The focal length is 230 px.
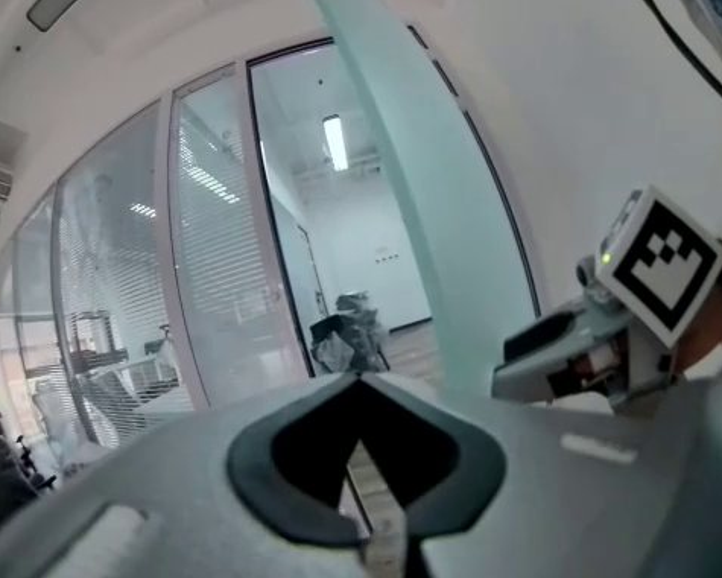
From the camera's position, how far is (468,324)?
713 mm

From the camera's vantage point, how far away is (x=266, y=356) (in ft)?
2.312

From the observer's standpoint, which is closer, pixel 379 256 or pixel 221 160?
pixel 221 160

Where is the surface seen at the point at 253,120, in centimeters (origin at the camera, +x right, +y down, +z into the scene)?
(-40.5, -63.2, 67.2)

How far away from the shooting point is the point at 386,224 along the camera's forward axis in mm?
3744

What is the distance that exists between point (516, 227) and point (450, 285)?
311mm

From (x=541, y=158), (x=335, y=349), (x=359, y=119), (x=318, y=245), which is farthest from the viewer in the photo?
(x=318, y=245)

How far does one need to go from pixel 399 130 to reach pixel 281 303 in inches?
28.30

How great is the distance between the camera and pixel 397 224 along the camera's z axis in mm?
3756

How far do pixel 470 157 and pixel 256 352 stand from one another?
0.984 metres

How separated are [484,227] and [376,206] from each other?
10.717 ft

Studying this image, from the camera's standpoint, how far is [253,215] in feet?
2.248

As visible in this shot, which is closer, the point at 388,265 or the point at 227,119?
the point at 227,119

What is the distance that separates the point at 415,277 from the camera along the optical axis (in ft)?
12.484

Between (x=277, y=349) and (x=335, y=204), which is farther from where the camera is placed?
(x=335, y=204)

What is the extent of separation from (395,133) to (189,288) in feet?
2.999

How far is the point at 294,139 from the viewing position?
8.347 feet

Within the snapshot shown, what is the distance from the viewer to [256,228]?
688 millimetres

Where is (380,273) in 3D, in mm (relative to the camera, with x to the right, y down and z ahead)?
(330, -262, 3768)

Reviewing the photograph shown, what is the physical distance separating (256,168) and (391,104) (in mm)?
551

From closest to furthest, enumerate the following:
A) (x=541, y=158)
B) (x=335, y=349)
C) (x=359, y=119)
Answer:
(x=541, y=158)
(x=335, y=349)
(x=359, y=119)

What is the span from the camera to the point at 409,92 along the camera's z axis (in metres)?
0.677

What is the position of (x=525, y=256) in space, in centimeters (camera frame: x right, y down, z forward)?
(56.0, -9.9, 68.8)
